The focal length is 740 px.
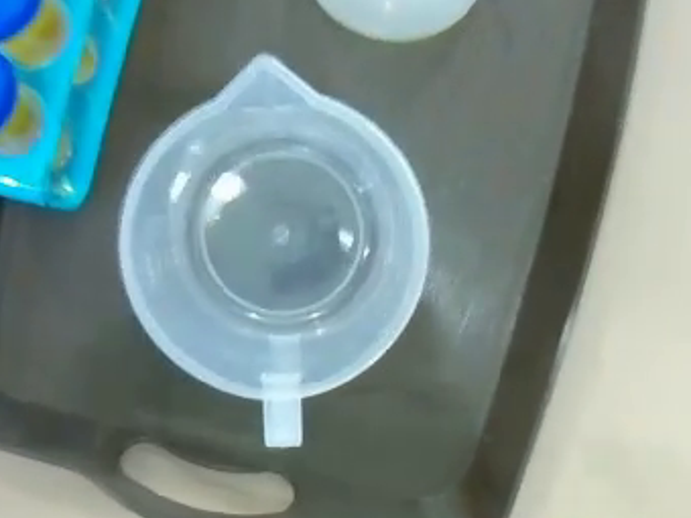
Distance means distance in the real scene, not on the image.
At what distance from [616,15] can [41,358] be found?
32.2 cm

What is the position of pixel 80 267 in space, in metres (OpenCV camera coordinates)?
(-0.124, 0.002, 0.334)

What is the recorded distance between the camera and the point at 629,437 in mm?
363

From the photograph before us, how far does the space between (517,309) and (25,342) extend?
9.40 inches

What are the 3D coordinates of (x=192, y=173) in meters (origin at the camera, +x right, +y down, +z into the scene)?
(-0.051, -0.029, 0.243)

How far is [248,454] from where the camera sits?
34.6cm

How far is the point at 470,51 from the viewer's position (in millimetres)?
337

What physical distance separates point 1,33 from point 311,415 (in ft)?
0.723

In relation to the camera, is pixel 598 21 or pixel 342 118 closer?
pixel 342 118

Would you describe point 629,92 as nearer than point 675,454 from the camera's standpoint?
Yes

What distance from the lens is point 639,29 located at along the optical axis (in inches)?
12.36

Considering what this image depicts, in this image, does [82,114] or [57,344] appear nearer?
[82,114]

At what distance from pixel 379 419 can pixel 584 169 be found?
6.01 inches

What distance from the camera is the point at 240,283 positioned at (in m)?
0.338

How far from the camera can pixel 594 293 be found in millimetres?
355

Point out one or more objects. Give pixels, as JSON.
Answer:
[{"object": "beaker", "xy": [273, 248]}]

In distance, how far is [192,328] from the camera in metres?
0.235

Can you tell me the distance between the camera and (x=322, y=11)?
1.086 ft
